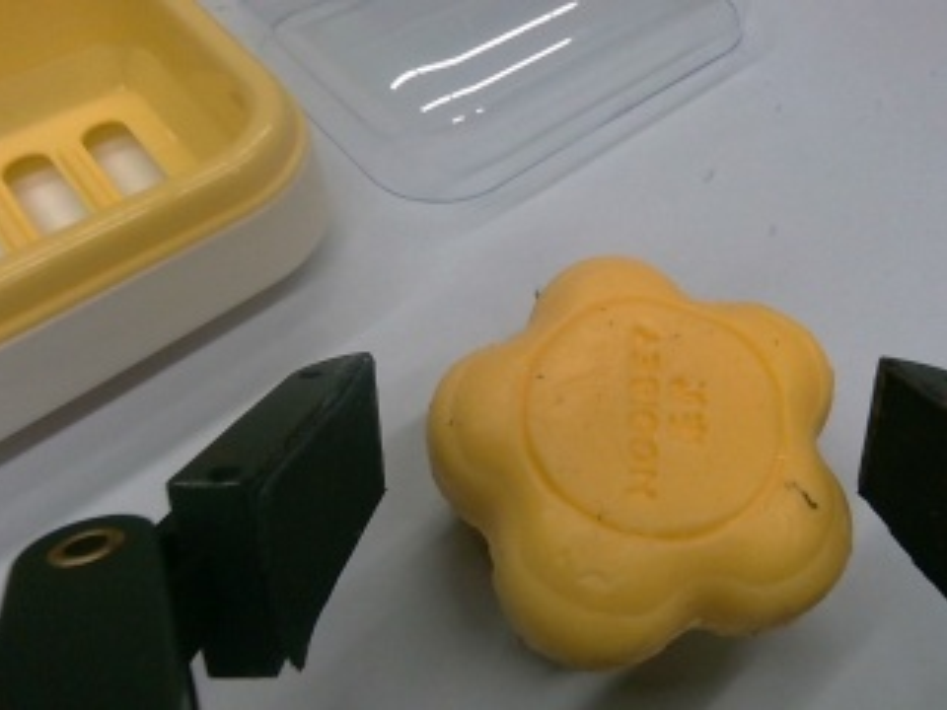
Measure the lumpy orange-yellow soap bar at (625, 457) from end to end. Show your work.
Actual size ≈ 5.8 cm
Opposite edges: (451, 502), (826, 406)
Size in the image = √((826 − 451)² + (502 − 406)²) = 387 px
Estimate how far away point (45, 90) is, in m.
0.149
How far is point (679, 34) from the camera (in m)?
0.195
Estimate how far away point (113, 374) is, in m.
0.118
